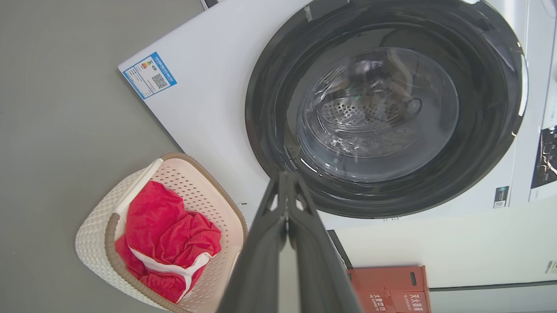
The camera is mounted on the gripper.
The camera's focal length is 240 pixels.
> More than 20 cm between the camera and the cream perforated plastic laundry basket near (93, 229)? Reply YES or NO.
YES
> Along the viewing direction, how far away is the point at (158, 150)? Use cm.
Roughly 61 cm
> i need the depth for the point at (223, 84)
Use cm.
Roughly 50 cm
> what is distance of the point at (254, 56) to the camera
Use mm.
Roughly 452 mm
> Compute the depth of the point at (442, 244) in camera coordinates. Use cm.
Roughly 148 cm
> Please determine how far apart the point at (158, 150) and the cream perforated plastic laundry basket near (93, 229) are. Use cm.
Roughly 26 cm
